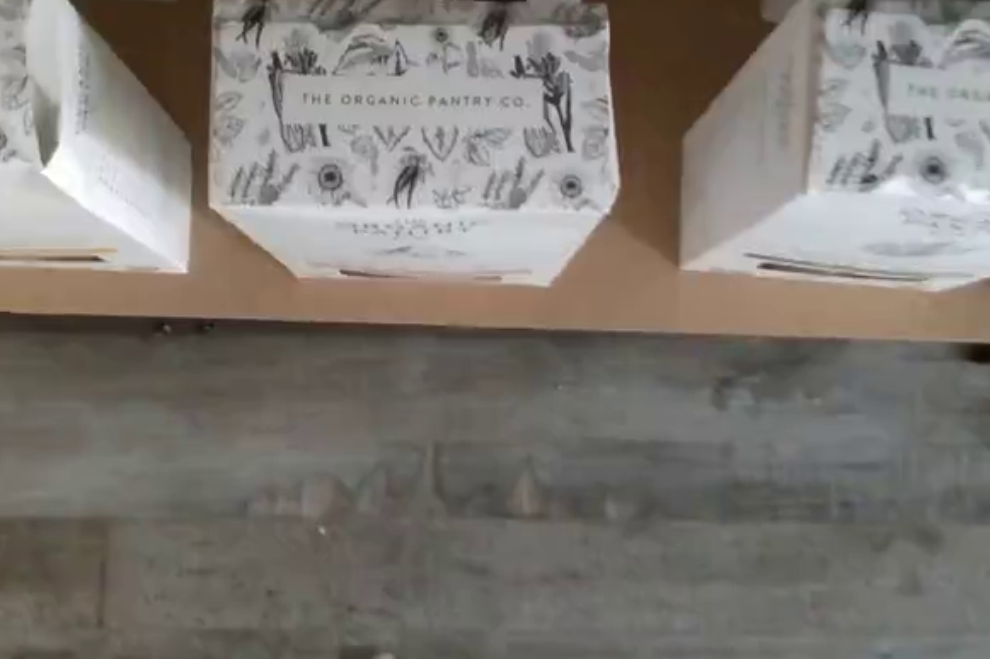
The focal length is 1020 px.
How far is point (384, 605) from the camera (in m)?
0.525
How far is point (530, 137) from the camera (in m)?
0.302
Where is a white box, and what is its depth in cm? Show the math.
Position in the image: (402, 138)
Endpoints: (214, 131), (614, 146)
Size in pixels = √((614 − 214)² + (146 − 131)²) = 400 px
Real size ≈ 11.8 cm
Depth = focal length × real size ÷ size in pixels = 1020 × 11.8 ÷ 400 = 30.1 cm
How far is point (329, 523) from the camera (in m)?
0.531
